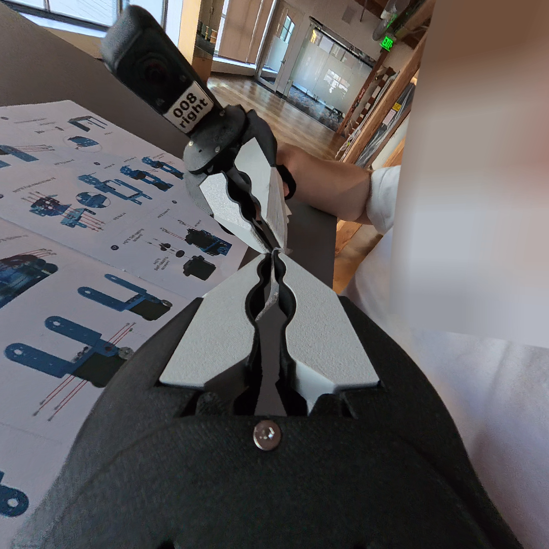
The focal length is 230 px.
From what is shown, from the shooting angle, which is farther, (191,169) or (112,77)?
(112,77)

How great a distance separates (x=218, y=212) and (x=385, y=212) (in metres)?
0.287

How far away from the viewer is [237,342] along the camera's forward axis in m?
0.076

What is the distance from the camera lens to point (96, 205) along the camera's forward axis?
0.207 metres

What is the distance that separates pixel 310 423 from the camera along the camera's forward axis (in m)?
0.052

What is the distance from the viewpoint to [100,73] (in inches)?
15.74

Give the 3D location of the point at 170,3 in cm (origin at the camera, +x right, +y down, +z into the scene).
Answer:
(-193.0, -504.4, 428.8)

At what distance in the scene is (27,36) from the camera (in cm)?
37.4

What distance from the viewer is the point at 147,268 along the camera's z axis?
0.615ft

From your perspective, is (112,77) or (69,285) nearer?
(69,285)

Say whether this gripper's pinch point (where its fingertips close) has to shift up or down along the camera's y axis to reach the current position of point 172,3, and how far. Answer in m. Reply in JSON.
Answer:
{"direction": "up", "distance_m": 5.009}

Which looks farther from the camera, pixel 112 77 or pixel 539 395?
pixel 112 77

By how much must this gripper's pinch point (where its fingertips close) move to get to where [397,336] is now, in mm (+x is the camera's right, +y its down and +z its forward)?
(129, 78, 86)

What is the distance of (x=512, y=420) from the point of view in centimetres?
16.2

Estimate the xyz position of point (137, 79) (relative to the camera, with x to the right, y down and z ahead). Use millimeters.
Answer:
(-99, -141, 166)

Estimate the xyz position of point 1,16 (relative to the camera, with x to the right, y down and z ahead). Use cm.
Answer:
(-44.8, -42.3, 37.8)

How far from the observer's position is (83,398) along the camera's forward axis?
0.380 ft

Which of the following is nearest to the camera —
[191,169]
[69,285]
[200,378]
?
[200,378]

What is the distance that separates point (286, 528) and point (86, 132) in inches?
15.26

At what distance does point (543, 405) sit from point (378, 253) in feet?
0.683

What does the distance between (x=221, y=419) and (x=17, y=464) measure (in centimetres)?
11.4

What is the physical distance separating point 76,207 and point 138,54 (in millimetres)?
126

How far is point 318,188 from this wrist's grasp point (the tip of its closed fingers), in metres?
0.240

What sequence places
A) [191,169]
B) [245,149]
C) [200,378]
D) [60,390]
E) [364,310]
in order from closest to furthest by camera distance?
[200,378] → [60,390] → [245,149] → [191,169] → [364,310]

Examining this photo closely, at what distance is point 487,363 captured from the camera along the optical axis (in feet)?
0.601

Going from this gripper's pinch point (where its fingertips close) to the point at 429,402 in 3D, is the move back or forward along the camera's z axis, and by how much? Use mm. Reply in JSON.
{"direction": "back", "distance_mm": 93}

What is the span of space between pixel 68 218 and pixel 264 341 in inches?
7.37
